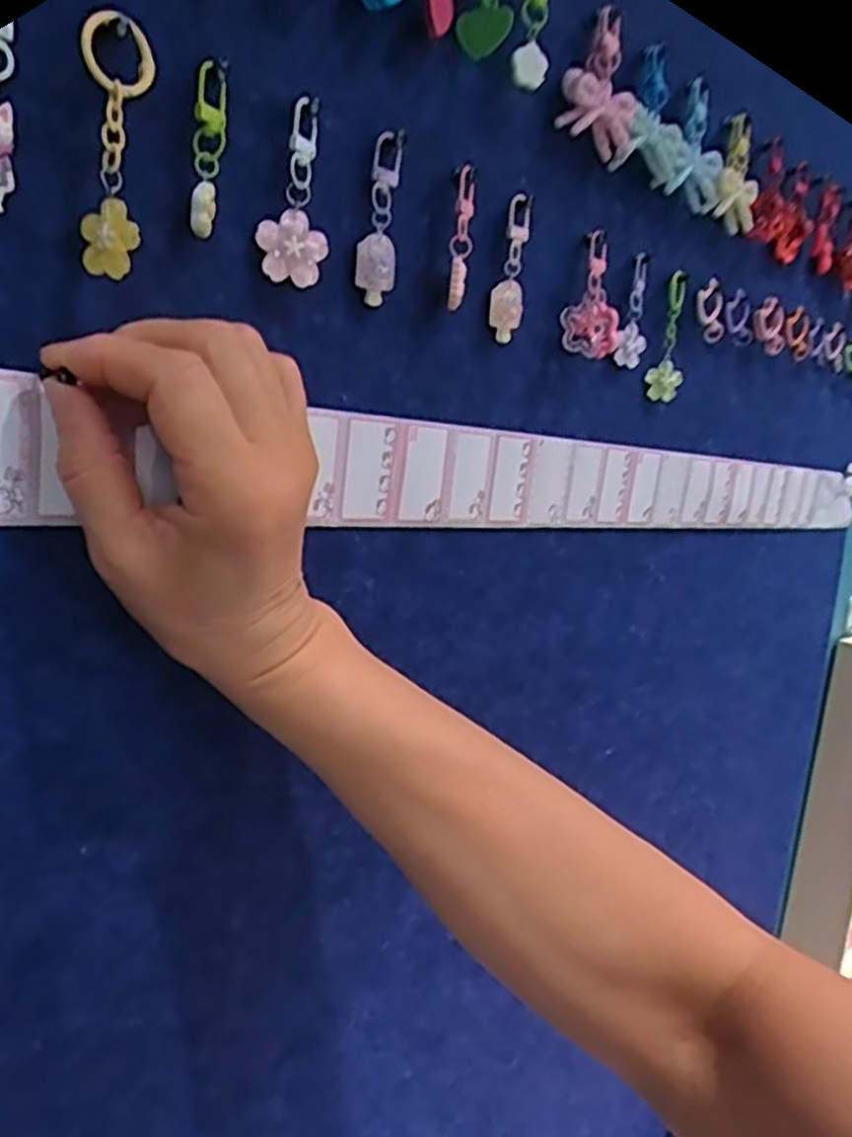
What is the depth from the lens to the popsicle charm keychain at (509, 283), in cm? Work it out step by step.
Edge pixels: (515, 194), (503, 344)
Real size across the view ≈ 7.5 cm
Apparent size = √((515 − 503)² + (344 − 194)²) = 150 px
Focal length ≈ 790 px
Distance = focal length × real size ÷ apparent size = 790 × 7.5 ÷ 150 = 39.5 cm
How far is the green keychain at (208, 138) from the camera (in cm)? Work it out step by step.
Edge pixels: (213, 58), (204, 239)
Real size across the view ≈ 6.4 cm
Apparent size = √((213 − 204)² + (239 − 58)²) = 181 px
Distance = focal length × real size ÷ apparent size = 790 × 6.4 ÷ 181 = 27.9 cm
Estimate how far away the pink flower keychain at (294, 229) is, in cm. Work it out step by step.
Edge pixels: (298, 97), (312, 287)
Real size across the view ≈ 7.4 cm
Apparent size = √((312 − 298)² + (287 − 97)²) = 191 px
Distance = focal length × real size ÷ apparent size = 790 × 7.4 ÷ 191 = 30.6 cm
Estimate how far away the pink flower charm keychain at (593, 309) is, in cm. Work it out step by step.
Edge pixels: (590, 232), (603, 359)
Real size across the view ≈ 6.9 cm
Apparent size = √((603 − 590)² + (359 − 232)²) = 128 px
Distance = focal length × real size ÷ apparent size = 790 × 6.9 ÷ 128 = 42.6 cm
